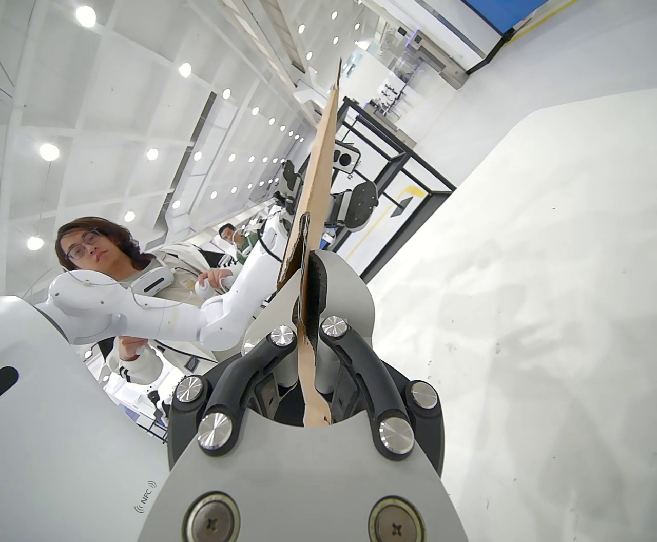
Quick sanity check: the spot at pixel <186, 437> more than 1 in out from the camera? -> Yes
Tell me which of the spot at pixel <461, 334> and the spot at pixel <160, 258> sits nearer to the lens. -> The spot at pixel <461, 334>
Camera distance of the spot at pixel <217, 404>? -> 2.5 in
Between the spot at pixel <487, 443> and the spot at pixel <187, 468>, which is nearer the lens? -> The spot at pixel <187, 468>
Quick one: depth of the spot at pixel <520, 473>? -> 6.7 in
